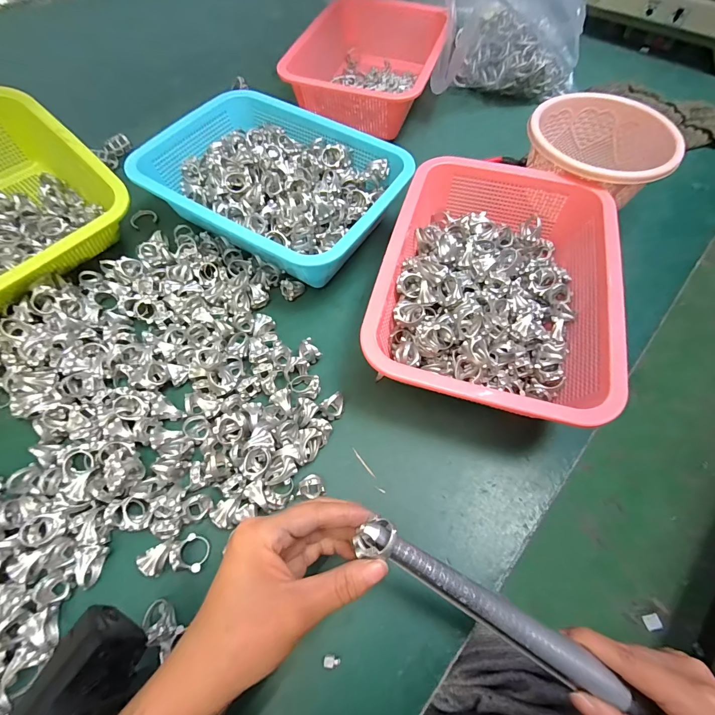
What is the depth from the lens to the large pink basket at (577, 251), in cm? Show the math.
Edge pixels: (494, 162), (494, 408)
Real size across the view ≈ 23.4 cm
Size in the image = 408 − 162 = 246 px
Focal length ≈ 360 px
Depth = focal length × real size / size in the image = 360 × 23.4 / 246 = 34.2 cm
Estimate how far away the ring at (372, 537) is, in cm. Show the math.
Edge pixels: (353, 537), (396, 537)
Real size across the view ≈ 2.3 cm
Size in the image = 396 − 353 = 43 px
Depth = focal length × real size / size in the image = 360 × 2.3 / 43 = 19.3 cm
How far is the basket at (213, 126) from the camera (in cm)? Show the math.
Edge pixels: (169, 125), (370, 233)
Real size across the view ≈ 25.8 cm
Size in the image = √((370 − 169)² + (233 − 125)²) = 228 px
Depth = focal length × real size / size in the image = 360 × 25.8 / 228 = 40.7 cm
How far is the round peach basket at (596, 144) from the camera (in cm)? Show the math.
Edge pixels: (533, 111), (670, 175)
Real size across the view ≈ 17.1 cm
Size in the image = √((670 − 533)² + (175 − 111)²) = 151 px
Depth = focal length × real size / size in the image = 360 × 17.1 / 151 = 40.8 cm
